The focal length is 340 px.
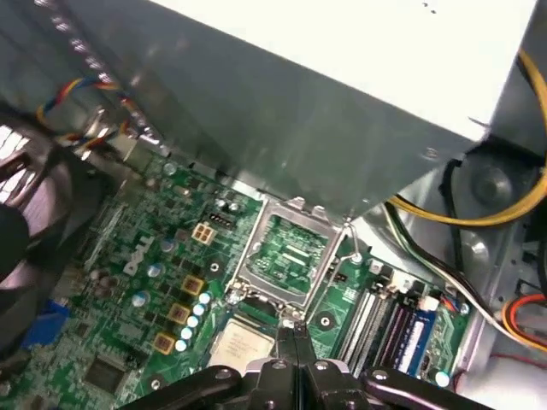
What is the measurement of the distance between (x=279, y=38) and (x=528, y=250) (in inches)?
8.72

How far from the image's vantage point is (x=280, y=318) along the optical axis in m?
0.202

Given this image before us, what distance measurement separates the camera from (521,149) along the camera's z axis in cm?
22.5

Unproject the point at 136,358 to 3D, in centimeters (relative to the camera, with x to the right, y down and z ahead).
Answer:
(-8.1, 8.8, 19.8)

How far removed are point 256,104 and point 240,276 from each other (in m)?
0.118

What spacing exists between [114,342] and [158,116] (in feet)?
0.443

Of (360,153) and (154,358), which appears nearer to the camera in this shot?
(360,153)

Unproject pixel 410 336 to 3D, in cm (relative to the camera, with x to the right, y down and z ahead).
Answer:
(7.7, 7.1, 18.8)

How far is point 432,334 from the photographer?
20.4cm

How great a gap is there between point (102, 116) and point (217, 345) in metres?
0.145

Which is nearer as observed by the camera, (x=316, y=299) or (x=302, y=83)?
(x=302, y=83)

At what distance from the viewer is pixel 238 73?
0.099 m

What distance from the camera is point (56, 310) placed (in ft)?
0.649

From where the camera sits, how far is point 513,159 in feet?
0.776

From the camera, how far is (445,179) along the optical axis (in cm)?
23.3

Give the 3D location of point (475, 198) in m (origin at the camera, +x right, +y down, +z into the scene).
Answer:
(0.140, -0.007, 0.233)

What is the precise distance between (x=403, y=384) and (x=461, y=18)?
103 millimetres

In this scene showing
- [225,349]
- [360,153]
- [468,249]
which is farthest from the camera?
[468,249]

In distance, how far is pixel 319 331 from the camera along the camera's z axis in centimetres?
20.4

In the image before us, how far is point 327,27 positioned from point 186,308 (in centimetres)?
16.6

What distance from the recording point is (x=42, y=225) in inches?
5.99

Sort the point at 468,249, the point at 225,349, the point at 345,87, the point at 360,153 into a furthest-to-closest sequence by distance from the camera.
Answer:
the point at 468,249 → the point at 225,349 → the point at 360,153 → the point at 345,87

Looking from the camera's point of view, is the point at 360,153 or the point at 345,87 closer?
the point at 345,87
